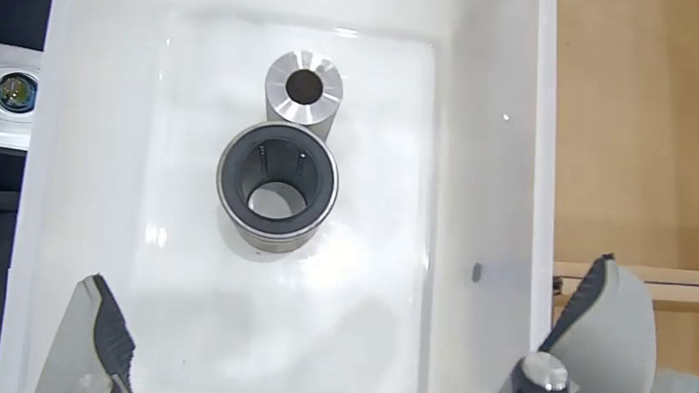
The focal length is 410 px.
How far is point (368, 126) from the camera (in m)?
0.254
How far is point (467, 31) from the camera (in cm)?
23.5
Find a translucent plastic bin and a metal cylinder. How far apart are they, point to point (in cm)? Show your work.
Translucent plastic bin: pixel (325, 380), depth ≈ 23.8 cm
Metal cylinder: pixel (301, 81), depth ≈ 20.2 cm
Gap across the image ≈ 16.0 cm
Depth gap = 23.8 − 20.2 = 3.6 cm
Distance = √(gap across the image² + depth gap²) = √(16.0² + 3.6²) = 16.4 cm
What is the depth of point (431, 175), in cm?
25.6
